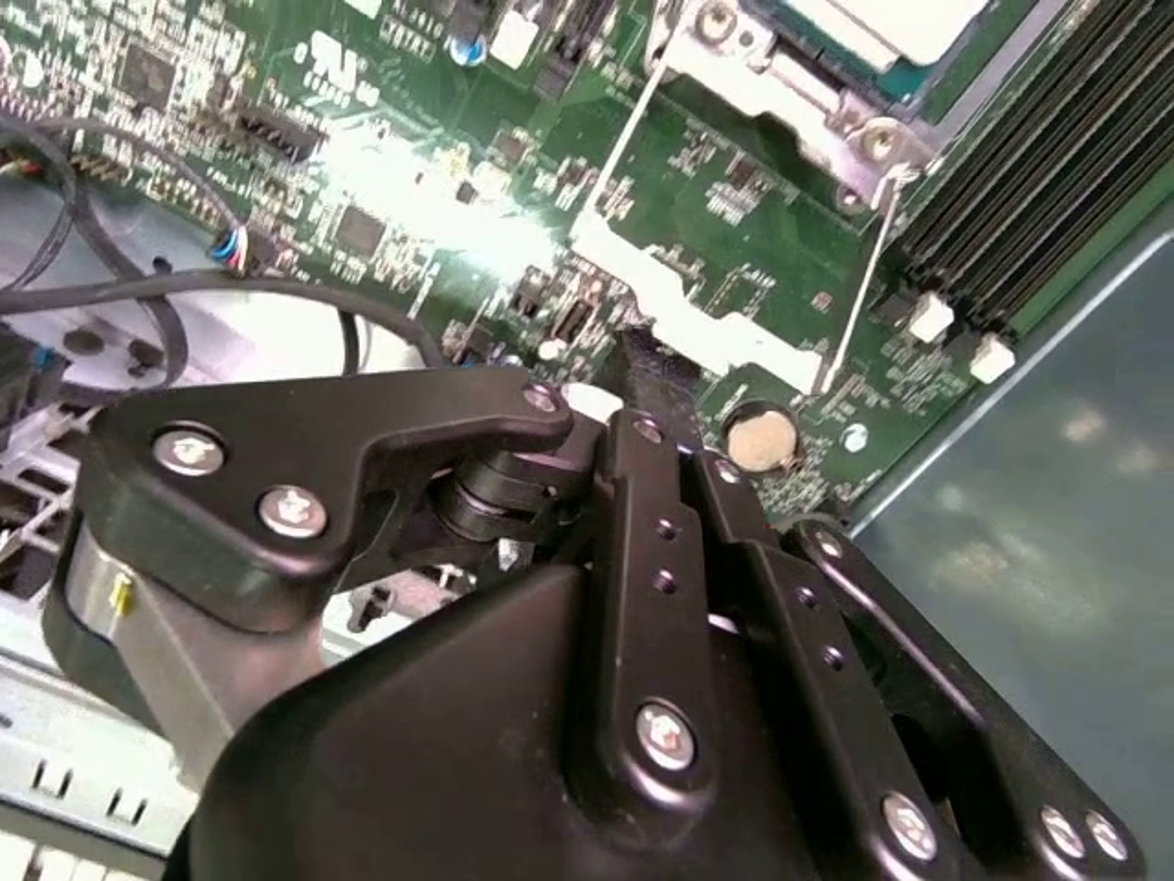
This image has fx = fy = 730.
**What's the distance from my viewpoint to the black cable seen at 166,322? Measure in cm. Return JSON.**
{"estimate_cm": 19}

